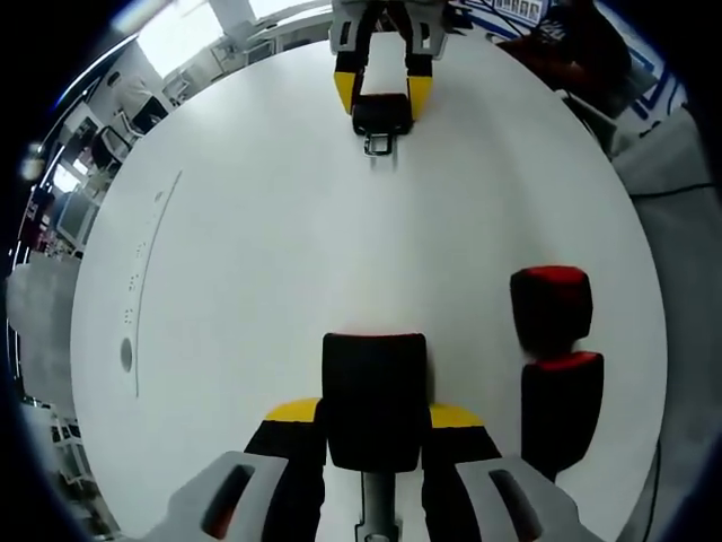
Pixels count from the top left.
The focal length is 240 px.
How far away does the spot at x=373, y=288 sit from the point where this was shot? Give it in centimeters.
I'd say 14.5 cm.

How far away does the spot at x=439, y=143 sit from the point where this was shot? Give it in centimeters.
I'd say 17.0 cm.

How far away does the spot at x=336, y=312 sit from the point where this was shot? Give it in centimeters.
I'd say 14.4 cm.

